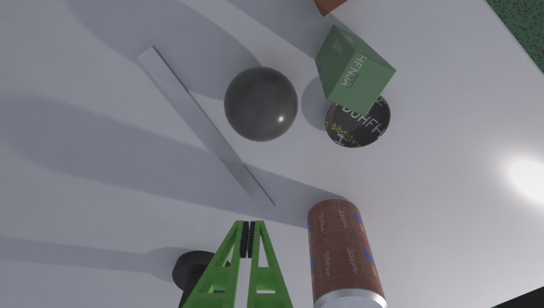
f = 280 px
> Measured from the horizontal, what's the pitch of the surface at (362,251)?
90°
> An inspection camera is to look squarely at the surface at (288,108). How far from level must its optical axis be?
39°
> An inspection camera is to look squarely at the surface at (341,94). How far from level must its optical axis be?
90°
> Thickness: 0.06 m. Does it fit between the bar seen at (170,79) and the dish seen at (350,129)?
yes
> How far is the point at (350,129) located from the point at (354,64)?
0.13 m
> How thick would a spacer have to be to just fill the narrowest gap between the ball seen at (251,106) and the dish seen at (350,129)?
0.03 m
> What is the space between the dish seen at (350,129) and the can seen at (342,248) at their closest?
0.08 m
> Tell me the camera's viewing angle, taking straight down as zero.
33°
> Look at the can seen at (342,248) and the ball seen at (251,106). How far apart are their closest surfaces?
0.12 m
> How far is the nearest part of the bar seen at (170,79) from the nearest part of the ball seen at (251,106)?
0.04 m
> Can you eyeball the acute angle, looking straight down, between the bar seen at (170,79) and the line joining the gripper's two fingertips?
60°
